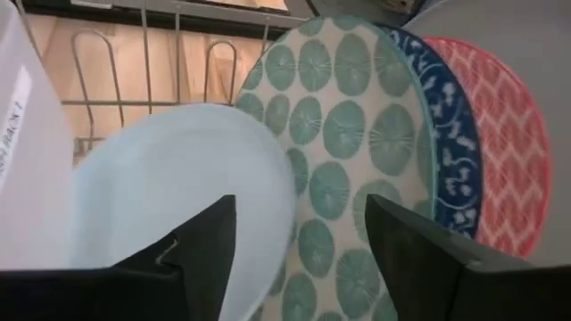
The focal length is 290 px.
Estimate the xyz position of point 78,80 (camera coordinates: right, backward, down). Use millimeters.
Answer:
(-239, -335, -91)

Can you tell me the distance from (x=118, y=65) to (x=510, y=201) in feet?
1.39

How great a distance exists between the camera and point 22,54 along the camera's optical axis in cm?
15.9

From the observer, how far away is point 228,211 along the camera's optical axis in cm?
9.0

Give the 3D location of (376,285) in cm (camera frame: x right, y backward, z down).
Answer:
(4.4, -13.7, 6.0)

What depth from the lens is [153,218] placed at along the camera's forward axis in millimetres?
205

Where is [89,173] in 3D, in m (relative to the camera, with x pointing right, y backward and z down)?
(-0.144, -0.213, 0.011)

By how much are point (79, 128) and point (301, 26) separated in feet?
0.81

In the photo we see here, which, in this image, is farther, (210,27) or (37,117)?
(210,27)

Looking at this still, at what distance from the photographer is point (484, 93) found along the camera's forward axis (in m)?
0.18

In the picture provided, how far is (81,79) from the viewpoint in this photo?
0.32 metres

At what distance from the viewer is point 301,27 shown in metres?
0.20

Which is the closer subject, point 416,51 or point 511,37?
point 416,51

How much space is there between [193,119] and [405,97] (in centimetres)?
15.8

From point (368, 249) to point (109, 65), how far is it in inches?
14.96

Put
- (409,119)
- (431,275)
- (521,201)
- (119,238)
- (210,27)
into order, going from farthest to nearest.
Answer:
(210,27) > (119,238) > (521,201) > (409,119) > (431,275)

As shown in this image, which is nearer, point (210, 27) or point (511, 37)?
point (511, 37)

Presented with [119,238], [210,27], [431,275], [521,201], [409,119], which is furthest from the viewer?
[210,27]

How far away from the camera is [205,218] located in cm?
8.2

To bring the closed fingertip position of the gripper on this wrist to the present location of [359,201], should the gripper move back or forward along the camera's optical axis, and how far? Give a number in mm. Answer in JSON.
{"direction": "forward", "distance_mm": 46}

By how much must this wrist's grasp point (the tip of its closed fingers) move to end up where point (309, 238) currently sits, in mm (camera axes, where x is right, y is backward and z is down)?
(5, -74, 32)

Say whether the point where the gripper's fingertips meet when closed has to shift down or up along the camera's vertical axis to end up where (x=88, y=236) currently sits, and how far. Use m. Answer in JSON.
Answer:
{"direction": "down", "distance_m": 0.034}

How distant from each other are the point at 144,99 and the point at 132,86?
0.03 m

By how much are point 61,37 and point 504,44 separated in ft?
1.60

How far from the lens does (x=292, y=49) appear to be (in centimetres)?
20.6

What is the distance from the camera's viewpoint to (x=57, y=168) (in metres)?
0.19

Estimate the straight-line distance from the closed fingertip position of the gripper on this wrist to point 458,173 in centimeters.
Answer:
7.1
